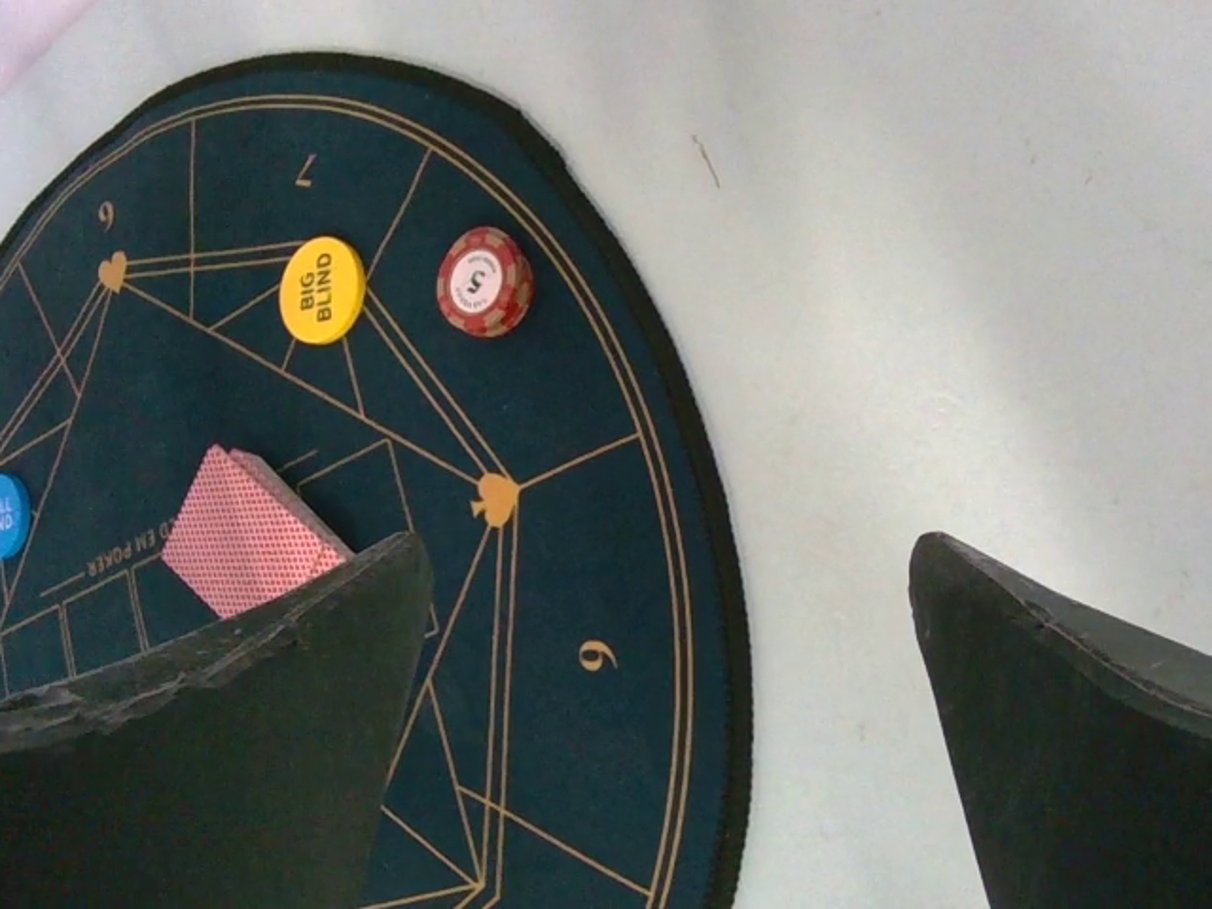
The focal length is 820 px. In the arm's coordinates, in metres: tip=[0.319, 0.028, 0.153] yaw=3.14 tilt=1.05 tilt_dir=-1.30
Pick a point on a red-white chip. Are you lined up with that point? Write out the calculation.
Red-white chip: at (487, 283)
Going straight down, the gripper lands at: (853, 547)
Offset right in the picture ≈ -0.139 m
Offset up in the picture ≈ 0.108 m
Picture right, in the arm's axes = (cos(yaw), sin(yaw)) = (cos(3.14), sin(3.14)) = (-1.000, 0.002)
Picture up, in the arm's axes = (-sin(yaw), cos(yaw)) = (-0.002, -1.000)
Move = offset right × picture right + offset up × picture up = -0.139 × (-1.000, 0.002) + 0.108 × (-0.002, -1.000) = (0.139, -0.108) m
Target = tip + move = (0.319, 0.028) + (0.139, -0.108) = (0.458, -0.080) m
Distance to move = √(0.139² + (-0.108)²) = 0.176 m
Lined up (within 0.02 m)? 0.176 ≥ 0.02, so no
